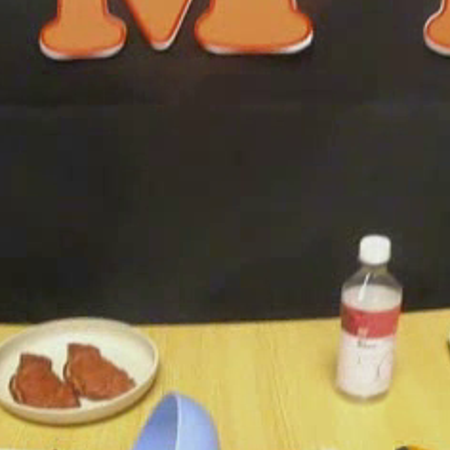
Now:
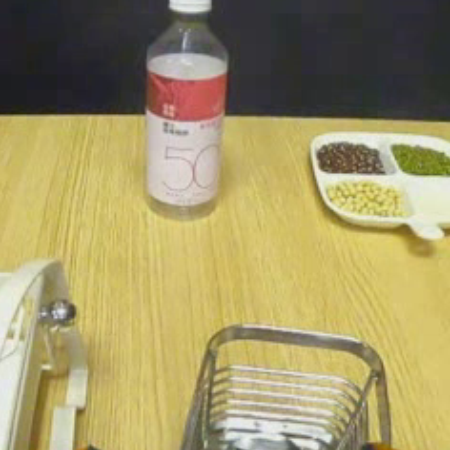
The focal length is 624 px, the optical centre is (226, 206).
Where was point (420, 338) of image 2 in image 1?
out of view
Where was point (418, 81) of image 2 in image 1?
out of view
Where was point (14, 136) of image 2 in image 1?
[209, 344]
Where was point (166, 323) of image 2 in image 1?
out of view
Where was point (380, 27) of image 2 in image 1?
out of view
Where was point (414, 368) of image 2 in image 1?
out of view
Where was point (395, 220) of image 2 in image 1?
out of view
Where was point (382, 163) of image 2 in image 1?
out of view
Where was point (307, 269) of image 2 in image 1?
out of view
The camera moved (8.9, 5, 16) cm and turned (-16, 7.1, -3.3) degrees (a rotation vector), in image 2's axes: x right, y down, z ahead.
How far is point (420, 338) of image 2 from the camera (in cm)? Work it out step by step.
Same point in image 1: out of view, so can't triangulate
Depth ≈ 35.0 cm
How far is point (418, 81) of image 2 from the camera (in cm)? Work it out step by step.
Same point in image 1: out of view, so can't triangulate
Depth ≈ 71.1 cm
